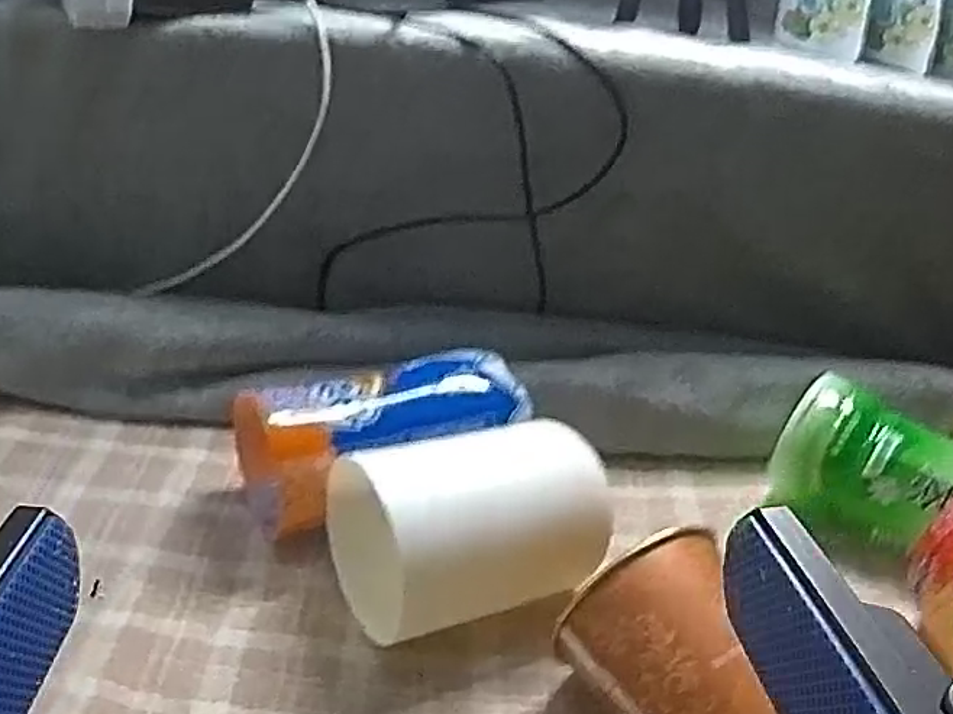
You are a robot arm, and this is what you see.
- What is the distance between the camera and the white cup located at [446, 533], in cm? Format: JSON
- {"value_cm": 30}
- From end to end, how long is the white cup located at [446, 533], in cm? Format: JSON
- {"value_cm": 11}
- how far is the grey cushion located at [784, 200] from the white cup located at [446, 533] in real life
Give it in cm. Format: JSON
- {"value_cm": 27}
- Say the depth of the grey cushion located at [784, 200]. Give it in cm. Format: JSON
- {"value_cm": 45}
